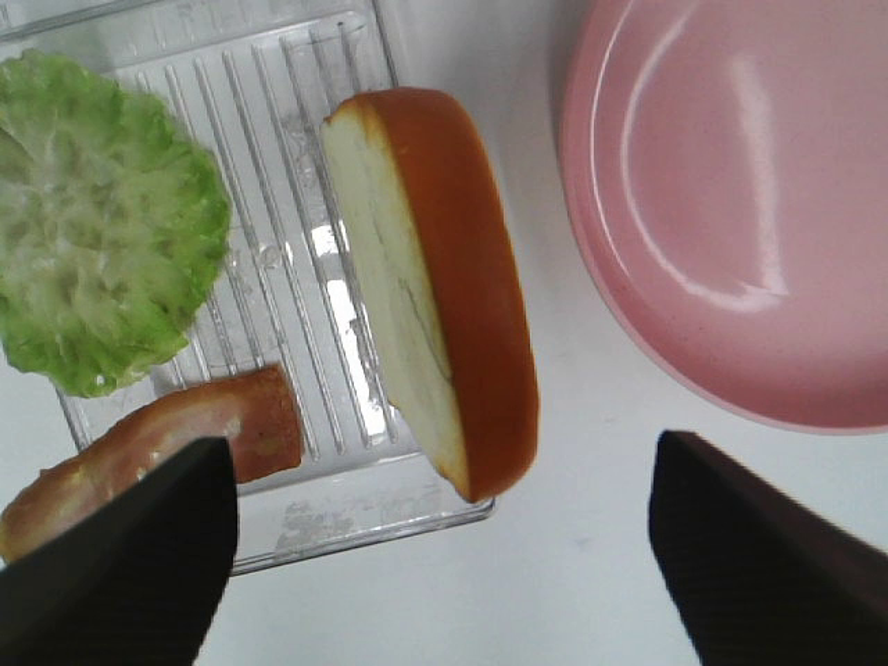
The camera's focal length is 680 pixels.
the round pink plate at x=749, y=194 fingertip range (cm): 19.4
